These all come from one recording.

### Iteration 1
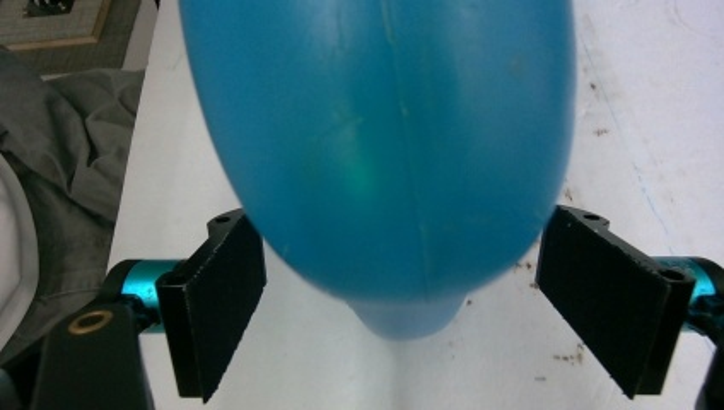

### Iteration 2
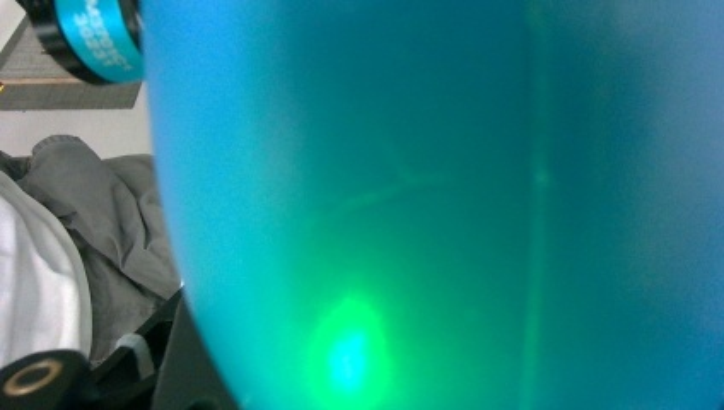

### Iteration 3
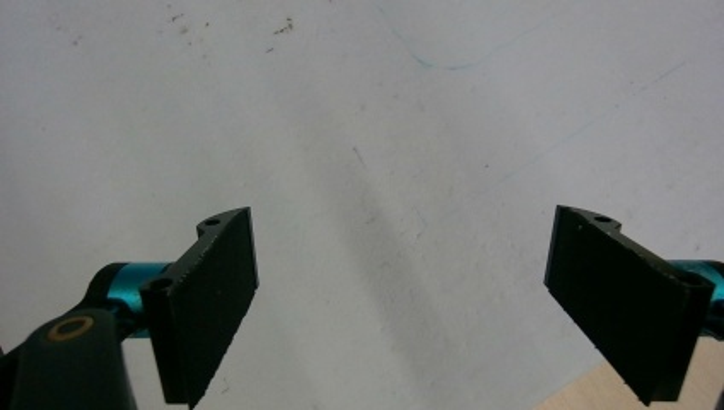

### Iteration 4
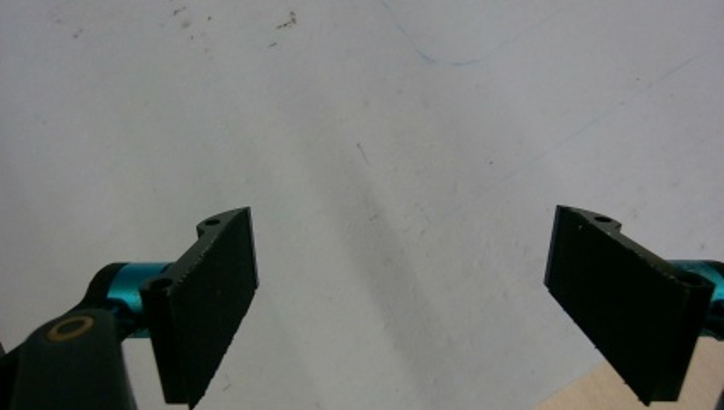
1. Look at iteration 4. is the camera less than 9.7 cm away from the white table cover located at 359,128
No
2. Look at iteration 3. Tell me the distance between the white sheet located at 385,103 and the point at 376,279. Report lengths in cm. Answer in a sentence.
The segment joining the white sheet located at 385,103 and the point at 376,279 has a length of 11.0 cm.
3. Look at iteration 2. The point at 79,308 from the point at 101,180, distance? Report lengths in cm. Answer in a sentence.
From the point at 79,308 to the point at 101,180 it is 11.1 cm.
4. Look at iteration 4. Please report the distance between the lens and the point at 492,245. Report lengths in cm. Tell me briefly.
The point at 492,245 is at a depth of 22.5 cm.
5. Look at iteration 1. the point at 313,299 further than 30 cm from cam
No
